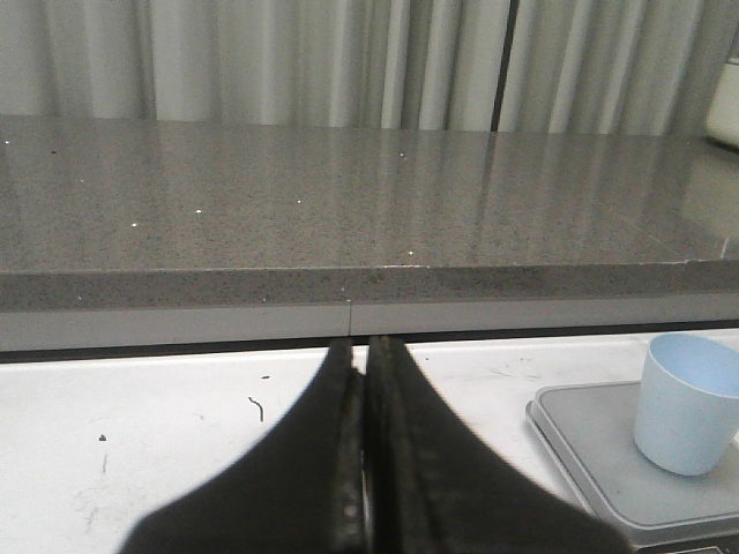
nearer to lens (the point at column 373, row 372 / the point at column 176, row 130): point at column 373, row 372
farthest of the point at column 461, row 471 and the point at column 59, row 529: point at column 59, row 529
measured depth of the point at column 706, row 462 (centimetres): 40.6
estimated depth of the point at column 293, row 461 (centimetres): 7.3
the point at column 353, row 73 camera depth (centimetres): 114.4
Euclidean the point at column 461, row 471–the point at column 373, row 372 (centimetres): 4.4
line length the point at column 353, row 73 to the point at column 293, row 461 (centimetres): 113.9
